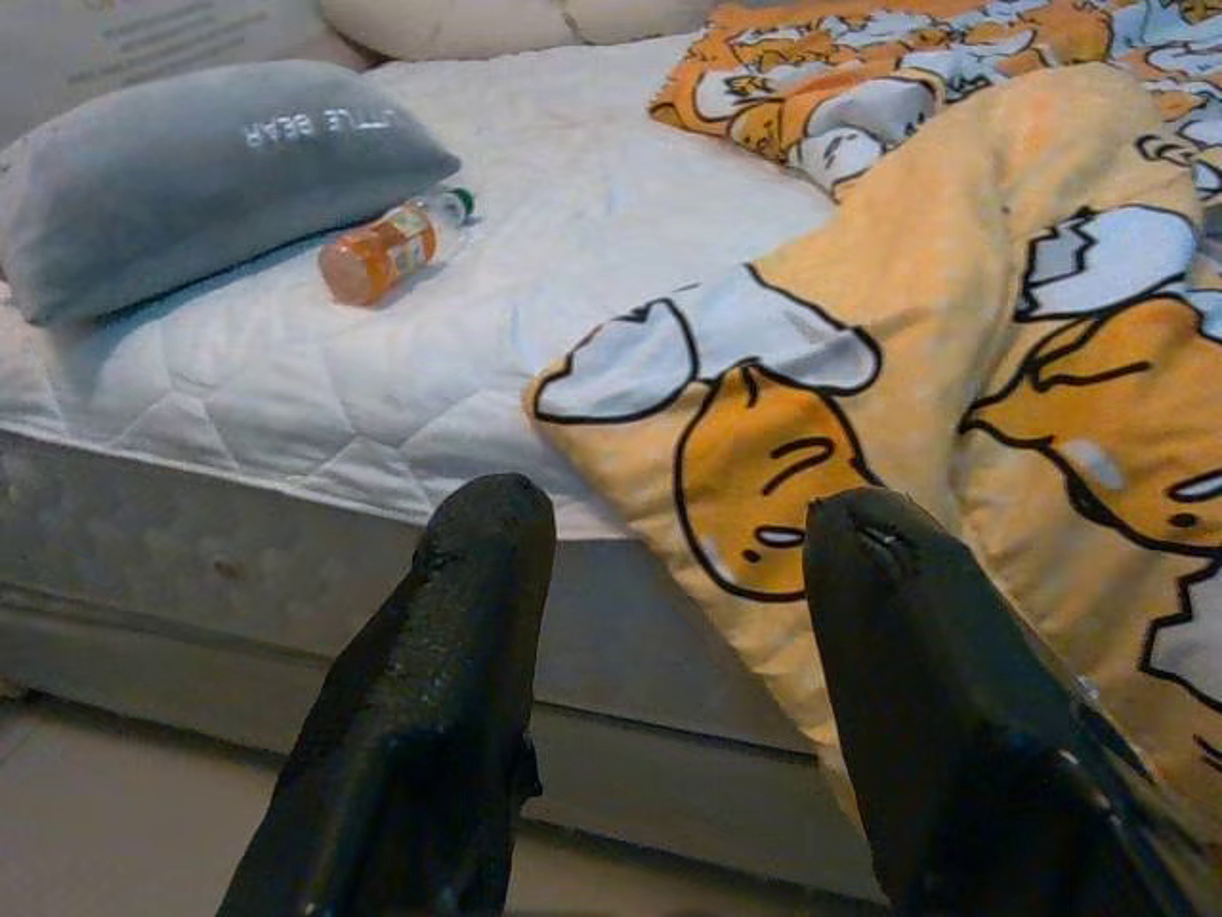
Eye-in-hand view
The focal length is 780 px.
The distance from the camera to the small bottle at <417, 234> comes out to 25.2 inches.
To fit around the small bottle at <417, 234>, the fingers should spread 1.9 inches.
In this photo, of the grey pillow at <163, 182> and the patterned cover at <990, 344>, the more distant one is the grey pillow.
